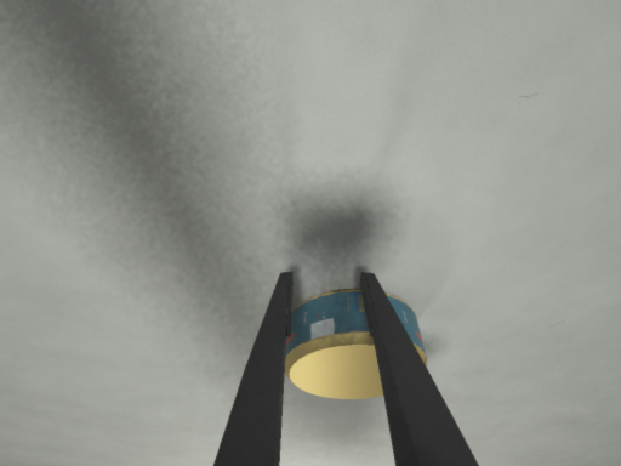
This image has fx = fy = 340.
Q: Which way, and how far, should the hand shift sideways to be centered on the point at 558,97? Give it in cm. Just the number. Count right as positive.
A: 7.9
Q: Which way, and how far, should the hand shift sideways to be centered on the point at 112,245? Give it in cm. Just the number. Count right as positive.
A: -10.9
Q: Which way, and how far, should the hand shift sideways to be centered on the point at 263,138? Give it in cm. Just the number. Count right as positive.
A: -2.5
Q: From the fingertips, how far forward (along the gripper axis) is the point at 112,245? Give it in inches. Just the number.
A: 1.0
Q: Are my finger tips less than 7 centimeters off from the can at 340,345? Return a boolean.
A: true
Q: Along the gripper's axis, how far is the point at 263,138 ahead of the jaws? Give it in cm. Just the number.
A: 1.1
